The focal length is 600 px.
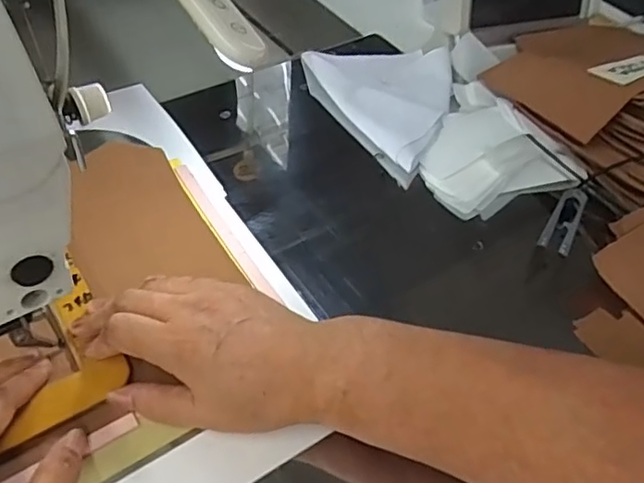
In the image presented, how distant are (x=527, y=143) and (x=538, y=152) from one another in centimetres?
1.2

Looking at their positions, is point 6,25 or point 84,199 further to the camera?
point 84,199

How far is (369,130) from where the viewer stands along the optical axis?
1.698ft

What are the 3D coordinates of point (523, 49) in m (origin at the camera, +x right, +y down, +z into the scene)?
(0.193, -0.184, 0.570)

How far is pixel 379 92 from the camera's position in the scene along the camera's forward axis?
0.558m

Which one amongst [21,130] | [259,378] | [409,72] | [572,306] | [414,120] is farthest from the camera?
[409,72]

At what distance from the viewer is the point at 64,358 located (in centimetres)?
36.8

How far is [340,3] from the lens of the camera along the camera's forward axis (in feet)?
2.571

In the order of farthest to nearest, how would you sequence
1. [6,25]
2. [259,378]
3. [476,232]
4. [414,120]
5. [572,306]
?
[414,120] → [476,232] → [572,306] → [259,378] → [6,25]

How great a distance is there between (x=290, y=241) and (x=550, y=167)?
0.233 m

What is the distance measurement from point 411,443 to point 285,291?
0.481ft

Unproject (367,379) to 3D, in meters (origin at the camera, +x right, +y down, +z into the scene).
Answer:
(0.024, 0.071, 0.307)

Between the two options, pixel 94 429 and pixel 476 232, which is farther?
pixel 476 232

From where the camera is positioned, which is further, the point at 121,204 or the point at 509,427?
the point at 121,204

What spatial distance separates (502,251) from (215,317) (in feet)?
0.765

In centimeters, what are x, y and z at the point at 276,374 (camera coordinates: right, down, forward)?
(-2.5, 7.1, 32.0)

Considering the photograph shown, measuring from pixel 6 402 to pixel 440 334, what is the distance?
0.775ft

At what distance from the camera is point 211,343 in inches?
12.75

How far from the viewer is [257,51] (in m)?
0.311

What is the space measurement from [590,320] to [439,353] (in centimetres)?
15.8

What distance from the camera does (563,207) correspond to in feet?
1.557

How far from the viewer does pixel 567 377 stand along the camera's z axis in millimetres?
287

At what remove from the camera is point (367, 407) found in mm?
305
